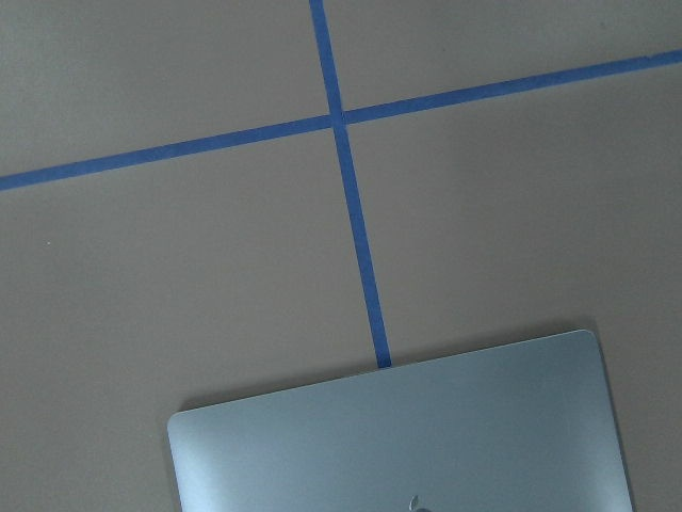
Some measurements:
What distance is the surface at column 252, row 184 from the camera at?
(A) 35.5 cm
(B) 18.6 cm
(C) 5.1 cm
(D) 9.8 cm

A

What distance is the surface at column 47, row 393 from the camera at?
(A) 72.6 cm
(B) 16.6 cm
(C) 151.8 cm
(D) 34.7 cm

D

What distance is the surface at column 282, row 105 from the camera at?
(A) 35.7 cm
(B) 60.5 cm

A

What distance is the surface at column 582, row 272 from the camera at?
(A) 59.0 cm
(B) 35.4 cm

B

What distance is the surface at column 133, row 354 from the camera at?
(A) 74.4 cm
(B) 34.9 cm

B

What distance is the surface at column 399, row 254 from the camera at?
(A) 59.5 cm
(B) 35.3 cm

B

